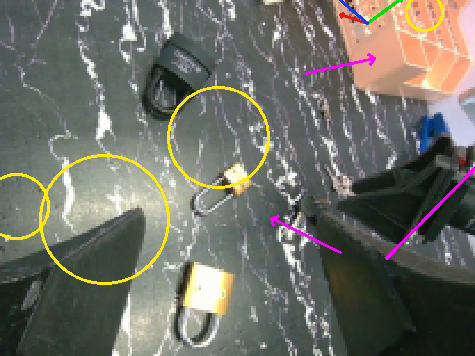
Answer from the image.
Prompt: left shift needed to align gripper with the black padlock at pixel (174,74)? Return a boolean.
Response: True

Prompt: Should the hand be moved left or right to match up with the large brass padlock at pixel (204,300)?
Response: Left

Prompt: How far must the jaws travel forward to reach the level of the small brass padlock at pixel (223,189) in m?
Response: ~0.118 metres

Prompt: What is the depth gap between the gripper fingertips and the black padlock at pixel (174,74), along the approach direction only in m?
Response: ~0.190 metres

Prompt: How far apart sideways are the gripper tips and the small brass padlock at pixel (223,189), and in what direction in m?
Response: 0.009 metres left

